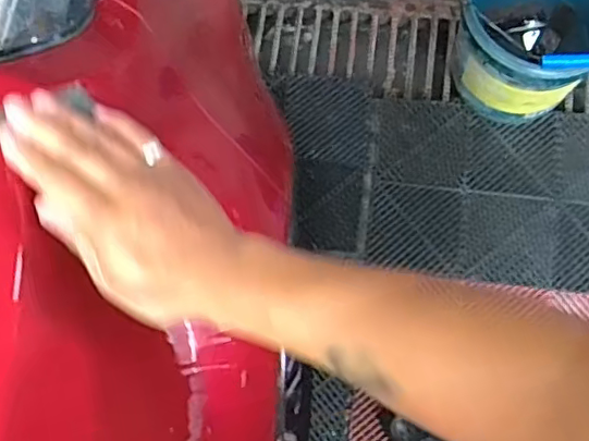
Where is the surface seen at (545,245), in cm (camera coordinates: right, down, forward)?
(55.3, 5.5, 133.1)

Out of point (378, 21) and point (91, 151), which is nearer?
point (91, 151)

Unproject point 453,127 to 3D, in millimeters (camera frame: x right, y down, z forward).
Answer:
(369, -214, 1413)

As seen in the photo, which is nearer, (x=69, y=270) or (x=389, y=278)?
(x=389, y=278)

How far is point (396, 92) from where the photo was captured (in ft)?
4.814

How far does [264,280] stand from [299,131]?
1047 millimetres

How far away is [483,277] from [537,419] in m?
1.057

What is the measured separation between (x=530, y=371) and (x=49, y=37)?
0.405 m

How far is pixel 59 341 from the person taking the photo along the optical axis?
406 mm

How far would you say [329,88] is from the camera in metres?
1.454

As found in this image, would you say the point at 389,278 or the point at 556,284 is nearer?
the point at 389,278

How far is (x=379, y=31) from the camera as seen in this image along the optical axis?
151.2 centimetres

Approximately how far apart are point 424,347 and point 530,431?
0.070 m

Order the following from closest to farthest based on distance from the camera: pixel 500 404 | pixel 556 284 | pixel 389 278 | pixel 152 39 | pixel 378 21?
pixel 500 404 → pixel 389 278 → pixel 152 39 → pixel 556 284 → pixel 378 21

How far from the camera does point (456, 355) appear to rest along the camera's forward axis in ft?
1.126

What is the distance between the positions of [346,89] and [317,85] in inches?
2.75

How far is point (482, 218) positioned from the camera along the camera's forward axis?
1.356m

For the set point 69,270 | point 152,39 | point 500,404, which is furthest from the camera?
point 152,39

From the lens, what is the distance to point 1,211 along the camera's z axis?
1.303 feet

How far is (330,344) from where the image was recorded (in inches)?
14.86

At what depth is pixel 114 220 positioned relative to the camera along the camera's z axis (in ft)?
1.269

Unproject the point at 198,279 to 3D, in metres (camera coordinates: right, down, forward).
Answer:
(-0.060, 0.037, 0.397)
